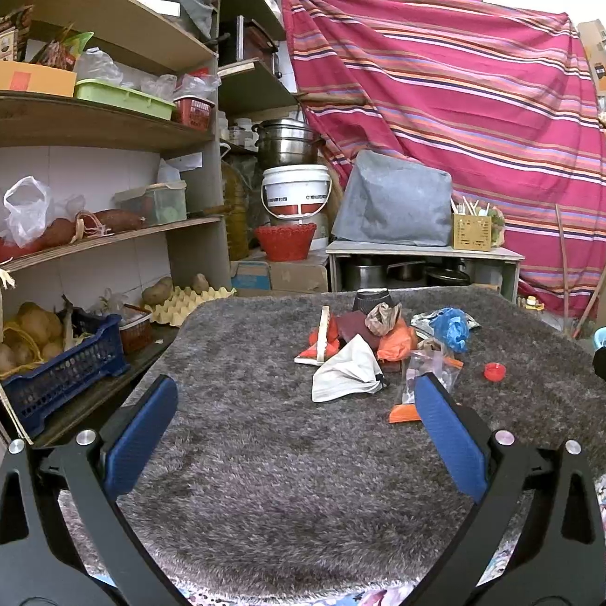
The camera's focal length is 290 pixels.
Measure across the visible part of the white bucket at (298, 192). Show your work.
Actual span ~ 30.7 cm
Edge pixels: (261, 196), (330, 188)
Span in the image = sqrt((330 - 261)**2 + (196 - 188)**2) = 69 px
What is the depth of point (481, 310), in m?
0.518
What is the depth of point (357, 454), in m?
0.237
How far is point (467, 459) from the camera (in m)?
0.063
